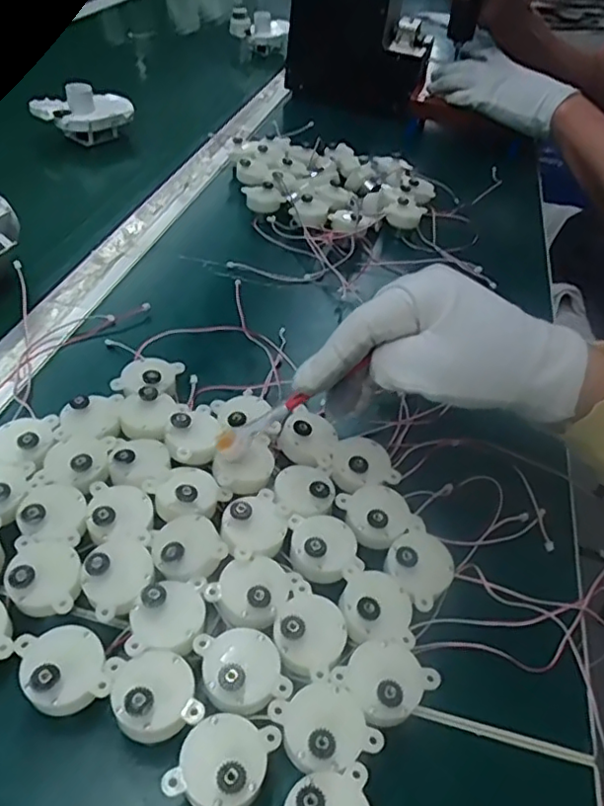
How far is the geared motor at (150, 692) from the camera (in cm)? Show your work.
Edges: (111, 706), (204, 706)
Actual span ≈ 3.8 cm
Span in the image = 204 − 111 = 93 px
Focal length ≈ 620 px
Distance = focal length × actual span ÷ span in the image = 620 × 3.8 ÷ 93 = 25.3 cm
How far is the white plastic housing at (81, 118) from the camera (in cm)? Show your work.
Edges: (28, 102), (118, 134)
Actual span ≈ 10.5 cm
Span in the image = √((118 − 28)² + (134 − 102)²) = 96 px
Distance = focal length × actual span ÷ span in the image = 620 × 10.5 ÷ 96 = 67.8 cm
